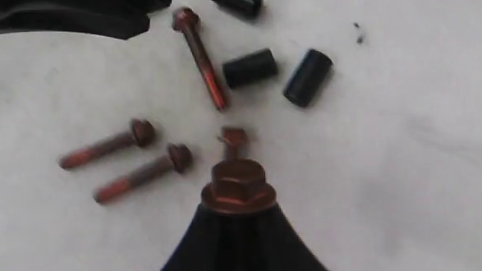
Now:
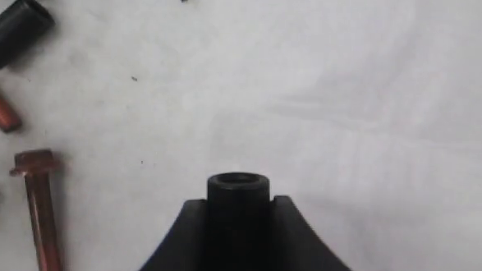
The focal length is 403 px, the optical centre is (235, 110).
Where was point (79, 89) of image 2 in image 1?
[269, 88]
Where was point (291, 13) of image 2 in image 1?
[440, 63]
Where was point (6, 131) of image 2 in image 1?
[218, 109]
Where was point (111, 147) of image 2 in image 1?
[283, 132]
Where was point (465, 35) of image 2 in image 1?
out of view
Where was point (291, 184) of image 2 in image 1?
[419, 189]
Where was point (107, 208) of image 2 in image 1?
[270, 176]
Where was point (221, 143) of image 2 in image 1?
[367, 146]
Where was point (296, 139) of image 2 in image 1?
[429, 155]
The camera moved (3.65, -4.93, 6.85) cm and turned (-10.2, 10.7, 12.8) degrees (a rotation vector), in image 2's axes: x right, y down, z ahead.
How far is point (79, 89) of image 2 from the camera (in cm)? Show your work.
Same point in image 1: (269, 88)
Lens distortion: small
Without the rotation = (269, 88) rotated by (10.2, -10.7, -12.8) degrees = (180, 16)
Shift in x = 180 - 79 = 101 px
Pixels from centre = 180 - 235 = -55 px
Depth = (focal length × move right - pixels from centre × move ahead) / shift = (403 × 3.65 - (-55) × 6.85) / 101 = (1470.95 - (-376.75)) / 101 = 1847.7 / 101 = 18.3 cm
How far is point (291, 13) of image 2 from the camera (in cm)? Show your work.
Same point in image 1: (440, 63)
Lens distortion: small
Without the rotation = (440, 63) rotated by (10.2, -10.7, -12.8) degrees = (337, -41)
Shift in y = -41 - 13 = -54 px
Pixels from centre = -41 - 110 = -151 px
Depth = (focal length × move down - pixels from centre × move ahead) / shift = (403 × (-4.93) - (-151) × 6.85) / (-54) = (-1986.79 - (-1034.35)) / (-54) = -952.44 / (-54) = 17.6 cm
